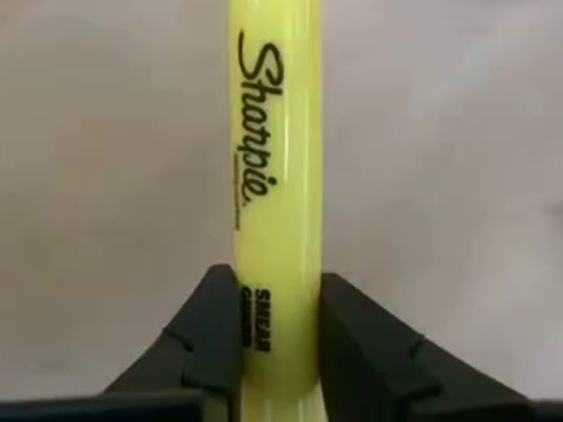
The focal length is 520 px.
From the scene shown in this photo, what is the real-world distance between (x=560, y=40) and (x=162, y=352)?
0.623ft

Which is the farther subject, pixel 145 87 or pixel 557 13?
pixel 557 13

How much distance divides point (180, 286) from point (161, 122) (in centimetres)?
5.2

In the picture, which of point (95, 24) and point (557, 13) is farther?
point (557, 13)

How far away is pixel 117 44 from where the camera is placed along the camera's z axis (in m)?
0.152

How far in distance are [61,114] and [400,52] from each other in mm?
111

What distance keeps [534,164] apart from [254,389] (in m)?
0.140

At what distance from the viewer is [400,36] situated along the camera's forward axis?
17.6 centimetres

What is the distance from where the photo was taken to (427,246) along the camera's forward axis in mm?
185

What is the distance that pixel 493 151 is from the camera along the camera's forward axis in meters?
0.190

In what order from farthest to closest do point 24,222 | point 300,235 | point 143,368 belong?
point 24,222 → point 300,235 → point 143,368

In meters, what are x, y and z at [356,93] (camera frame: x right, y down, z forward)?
(0.024, -0.038, 0.173)

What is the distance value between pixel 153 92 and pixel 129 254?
50 millimetres

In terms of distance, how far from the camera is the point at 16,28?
143 mm

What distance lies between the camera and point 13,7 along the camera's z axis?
14.2 cm

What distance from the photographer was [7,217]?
0.147 metres

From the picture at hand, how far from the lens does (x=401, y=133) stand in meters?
0.179

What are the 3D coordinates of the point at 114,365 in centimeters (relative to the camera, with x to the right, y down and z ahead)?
(-5.3, 4.8, 16.0)

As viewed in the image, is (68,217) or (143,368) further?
(68,217)

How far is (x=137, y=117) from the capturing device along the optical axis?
15.5 centimetres

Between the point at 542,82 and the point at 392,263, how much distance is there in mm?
86

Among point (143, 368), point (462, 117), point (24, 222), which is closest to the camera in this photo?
point (143, 368)

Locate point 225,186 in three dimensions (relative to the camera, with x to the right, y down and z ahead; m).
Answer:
(-0.018, -0.008, 0.164)
